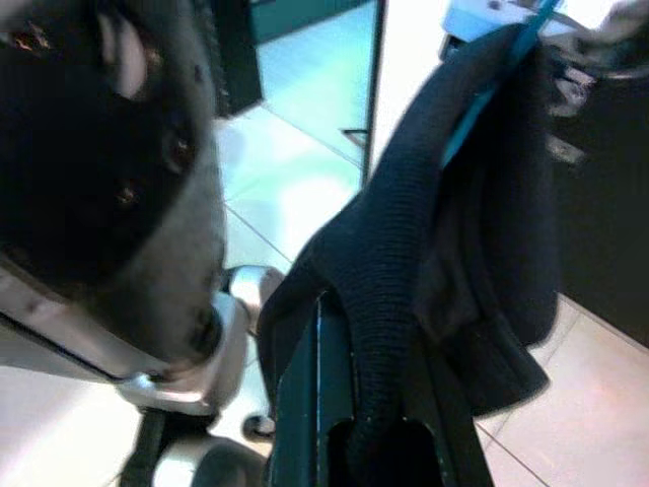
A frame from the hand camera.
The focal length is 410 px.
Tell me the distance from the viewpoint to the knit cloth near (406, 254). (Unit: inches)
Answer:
2.8 inches
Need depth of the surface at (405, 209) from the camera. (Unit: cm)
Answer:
7.6 centimetres
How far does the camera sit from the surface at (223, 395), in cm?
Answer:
36.9 centimetres
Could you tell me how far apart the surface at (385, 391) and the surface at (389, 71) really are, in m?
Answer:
1.039 metres
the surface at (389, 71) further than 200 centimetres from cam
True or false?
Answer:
false
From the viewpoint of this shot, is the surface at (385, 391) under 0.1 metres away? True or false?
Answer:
true
